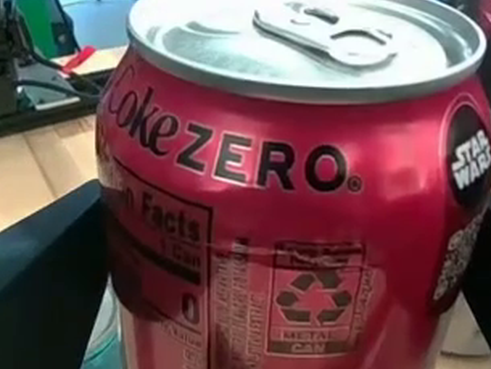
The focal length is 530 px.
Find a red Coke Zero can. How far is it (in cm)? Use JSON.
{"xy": [285, 203], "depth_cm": 6.8}
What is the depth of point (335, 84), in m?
0.066
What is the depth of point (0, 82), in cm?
54.6
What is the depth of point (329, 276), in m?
0.071
